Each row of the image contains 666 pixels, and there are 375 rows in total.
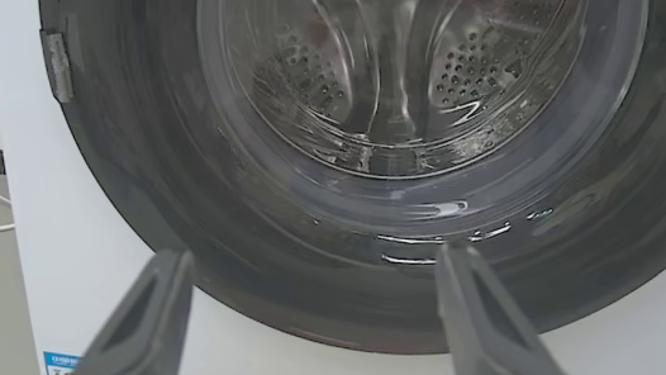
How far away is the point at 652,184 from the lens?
441mm

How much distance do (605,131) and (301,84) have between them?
0.744 ft

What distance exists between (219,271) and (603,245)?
0.292m

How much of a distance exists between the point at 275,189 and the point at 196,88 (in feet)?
0.322

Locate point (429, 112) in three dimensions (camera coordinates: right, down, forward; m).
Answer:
(0.076, -0.059, 0.500)

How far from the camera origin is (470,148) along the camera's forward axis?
1.671ft

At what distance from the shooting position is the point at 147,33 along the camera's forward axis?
430 mm

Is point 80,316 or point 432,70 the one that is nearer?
point 432,70

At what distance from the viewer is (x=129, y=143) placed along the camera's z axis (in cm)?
44.8

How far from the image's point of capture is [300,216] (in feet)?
1.625

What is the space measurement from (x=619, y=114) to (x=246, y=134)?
0.276 m

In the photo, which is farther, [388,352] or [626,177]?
[388,352]

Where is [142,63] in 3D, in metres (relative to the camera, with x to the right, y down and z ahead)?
(-0.132, -0.085, 0.435)

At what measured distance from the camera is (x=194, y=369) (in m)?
0.584

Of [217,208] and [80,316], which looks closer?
[217,208]

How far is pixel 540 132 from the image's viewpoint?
1.631 ft

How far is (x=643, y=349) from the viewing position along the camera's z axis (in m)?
0.552

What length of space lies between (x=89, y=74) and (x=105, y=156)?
60 millimetres

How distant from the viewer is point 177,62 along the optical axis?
450mm

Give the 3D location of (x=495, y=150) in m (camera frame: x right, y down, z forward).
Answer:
(0.130, -0.030, 0.508)

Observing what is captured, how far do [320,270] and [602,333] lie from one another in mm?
261
